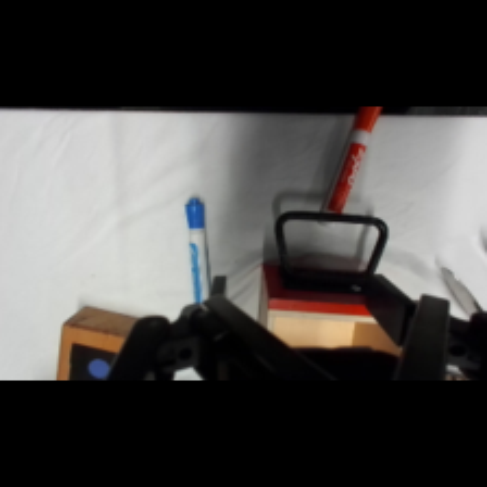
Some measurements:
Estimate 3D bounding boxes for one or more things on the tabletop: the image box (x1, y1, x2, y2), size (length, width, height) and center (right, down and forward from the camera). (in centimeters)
1. blue marker: [187, 198, 211, 302], [10.9, 1.9, 1.6], [-4.7, 0.8, 28.0] cm

